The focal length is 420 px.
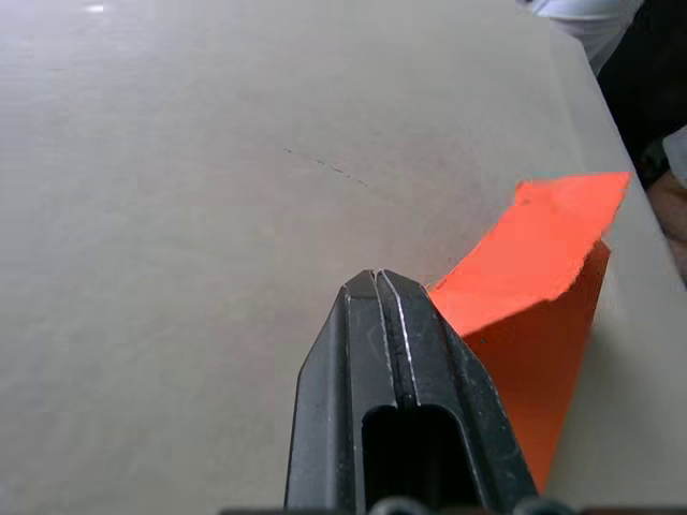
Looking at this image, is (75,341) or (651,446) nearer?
(75,341)

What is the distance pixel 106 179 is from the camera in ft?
0.399

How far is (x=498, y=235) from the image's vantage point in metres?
0.148

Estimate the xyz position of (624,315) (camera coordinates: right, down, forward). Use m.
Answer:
(0.119, 0.025, 0.176)

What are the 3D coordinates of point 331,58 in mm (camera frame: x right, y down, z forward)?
(-6, -100, 214)

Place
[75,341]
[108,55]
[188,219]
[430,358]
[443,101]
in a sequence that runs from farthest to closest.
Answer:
[443,101]
[108,55]
[188,219]
[75,341]
[430,358]

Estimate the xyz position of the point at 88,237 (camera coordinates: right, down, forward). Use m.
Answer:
(-0.065, -0.005, 0.108)

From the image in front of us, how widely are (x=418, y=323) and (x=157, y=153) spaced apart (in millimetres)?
107

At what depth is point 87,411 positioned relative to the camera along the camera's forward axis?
0.084 meters

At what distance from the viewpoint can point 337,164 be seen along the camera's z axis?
0.544 ft

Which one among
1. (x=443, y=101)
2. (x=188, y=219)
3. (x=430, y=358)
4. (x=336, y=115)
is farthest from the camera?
(x=443, y=101)

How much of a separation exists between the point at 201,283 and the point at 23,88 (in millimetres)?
88

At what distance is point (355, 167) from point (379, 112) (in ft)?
0.160

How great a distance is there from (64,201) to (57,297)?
0.101ft

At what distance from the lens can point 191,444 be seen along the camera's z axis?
0.285 ft

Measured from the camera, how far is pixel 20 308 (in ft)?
0.300

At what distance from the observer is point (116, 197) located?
4.68 inches

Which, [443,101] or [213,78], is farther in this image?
[443,101]

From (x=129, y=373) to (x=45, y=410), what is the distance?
0.016 m

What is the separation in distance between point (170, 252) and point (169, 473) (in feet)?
0.182

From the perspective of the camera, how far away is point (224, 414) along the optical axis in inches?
3.66

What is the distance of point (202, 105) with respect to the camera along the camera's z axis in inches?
6.22

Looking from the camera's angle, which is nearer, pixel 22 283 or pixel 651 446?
pixel 22 283
